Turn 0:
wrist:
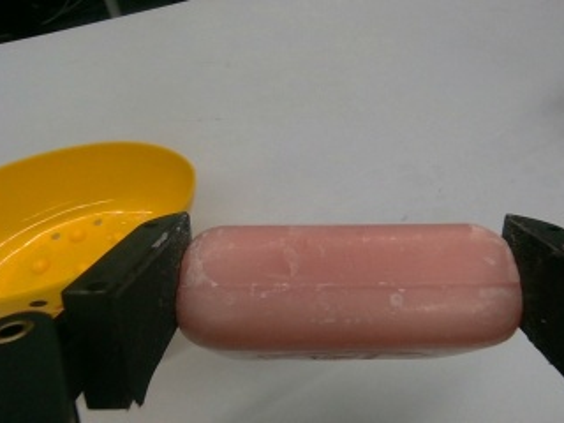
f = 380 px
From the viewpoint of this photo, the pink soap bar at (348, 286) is 8 centimetres away.
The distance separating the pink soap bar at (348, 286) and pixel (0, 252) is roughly 19 centimetres.
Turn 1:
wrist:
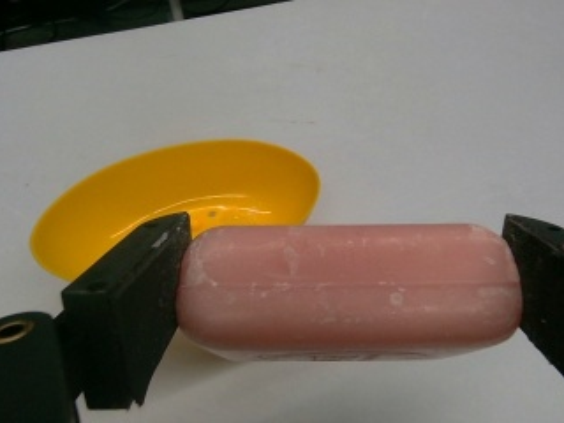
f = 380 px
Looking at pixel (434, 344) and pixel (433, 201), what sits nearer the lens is pixel (434, 344).
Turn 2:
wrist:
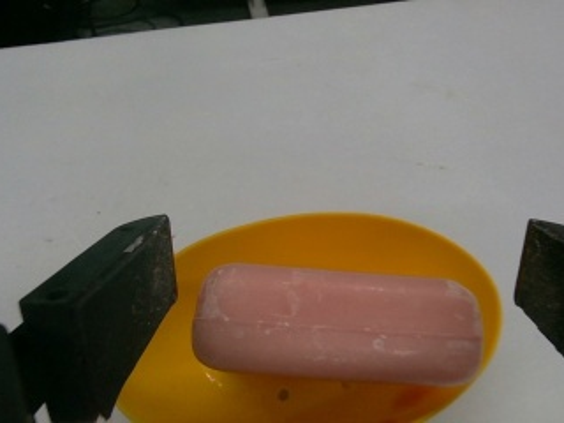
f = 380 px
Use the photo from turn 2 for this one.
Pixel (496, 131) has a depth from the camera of 24 centimetres.
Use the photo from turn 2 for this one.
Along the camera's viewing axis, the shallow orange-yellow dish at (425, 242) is 14 centimetres out.
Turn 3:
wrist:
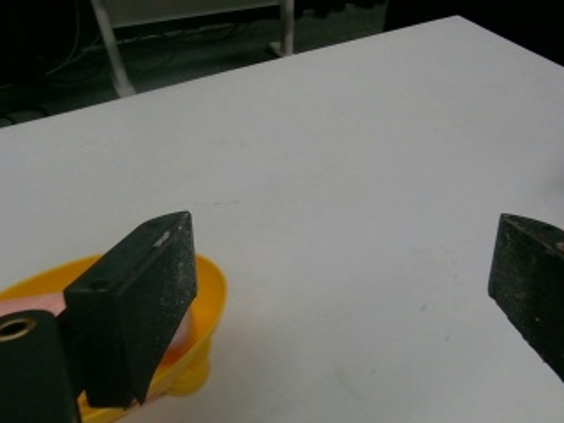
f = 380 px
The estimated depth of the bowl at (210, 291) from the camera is 19 centimetres.
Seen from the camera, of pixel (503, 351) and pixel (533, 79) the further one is pixel (533, 79).
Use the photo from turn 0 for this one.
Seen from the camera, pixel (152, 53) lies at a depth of 34 centimetres.
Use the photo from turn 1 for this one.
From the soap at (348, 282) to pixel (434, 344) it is 2 centimetres.
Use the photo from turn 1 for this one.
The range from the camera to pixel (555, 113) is 30 centimetres.
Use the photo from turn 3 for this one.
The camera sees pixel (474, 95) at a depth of 40 centimetres.
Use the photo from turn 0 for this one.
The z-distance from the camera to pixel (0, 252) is 19 centimetres.
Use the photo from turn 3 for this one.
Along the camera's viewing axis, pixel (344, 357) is 22 centimetres out.
